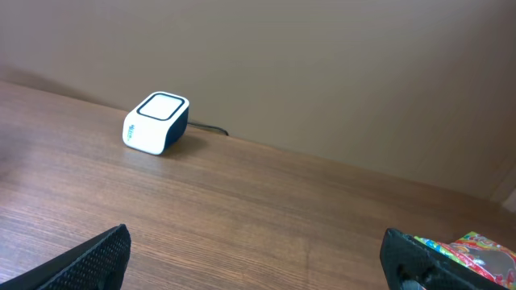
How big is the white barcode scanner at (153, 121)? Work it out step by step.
Real size ~ 10.9 cm
Edges: (128, 114), (184, 130)
Apparent size = sqrt((184 - 128)**2 + (130 - 114)**2) = 58 px
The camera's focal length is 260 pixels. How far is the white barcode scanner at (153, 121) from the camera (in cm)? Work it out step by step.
Distance = focal length * real size / apparent size = 260 * 10.9 / 58 = 48.9 cm
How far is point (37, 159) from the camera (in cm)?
41.2
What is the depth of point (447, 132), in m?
0.557
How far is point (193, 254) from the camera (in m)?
0.312
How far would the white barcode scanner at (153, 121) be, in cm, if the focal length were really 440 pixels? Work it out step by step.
Distance = focal length * real size / apparent size = 440 * 10.9 / 58 = 82.7 cm
